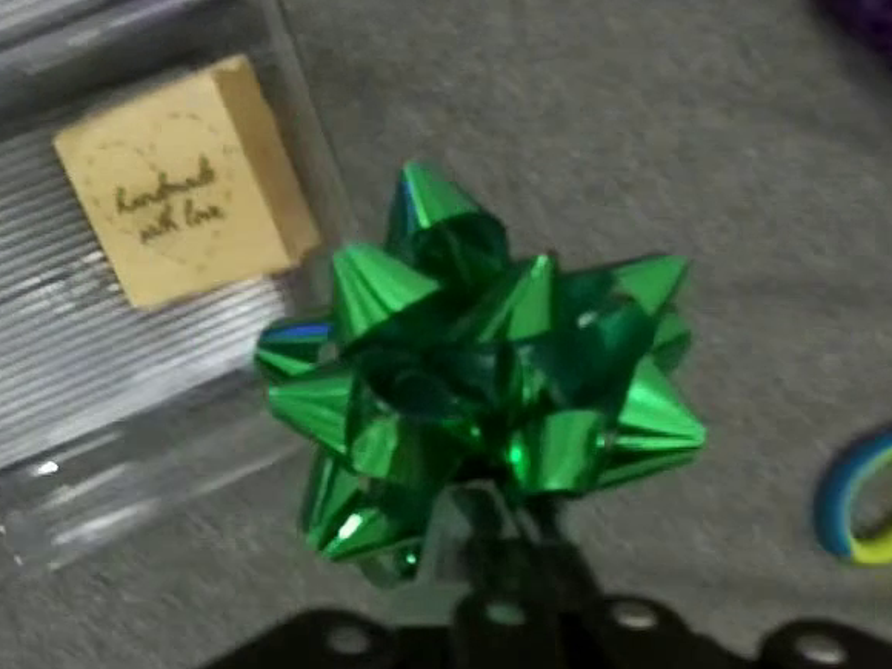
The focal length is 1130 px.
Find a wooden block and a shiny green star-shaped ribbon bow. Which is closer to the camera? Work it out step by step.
Wooden block: at (176, 157), depth ≈ 28.3 cm
Shiny green star-shaped ribbon bow: at (483, 365), depth ≈ 15.7 cm
Depths: 15.7 < 28.3
Closer to the camera: shiny green star-shaped ribbon bow
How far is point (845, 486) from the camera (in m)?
0.383
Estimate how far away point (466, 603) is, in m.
0.131
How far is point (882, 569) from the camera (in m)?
0.403
